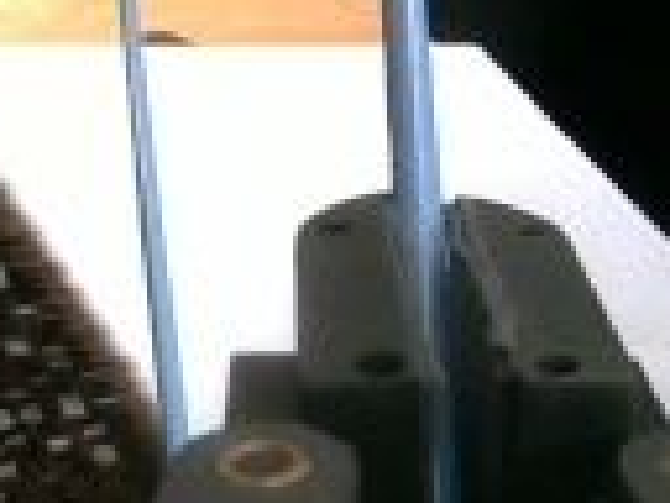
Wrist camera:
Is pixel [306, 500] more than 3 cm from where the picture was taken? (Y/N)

Y.

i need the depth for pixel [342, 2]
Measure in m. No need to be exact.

Maybe 0.81 m.

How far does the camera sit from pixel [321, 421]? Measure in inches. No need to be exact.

Around 3 in.

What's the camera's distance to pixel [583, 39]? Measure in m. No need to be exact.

1.49 m from the camera.

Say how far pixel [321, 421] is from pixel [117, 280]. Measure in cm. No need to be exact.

I get 37 cm.

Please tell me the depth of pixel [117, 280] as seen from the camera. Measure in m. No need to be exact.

Approximately 0.45 m.

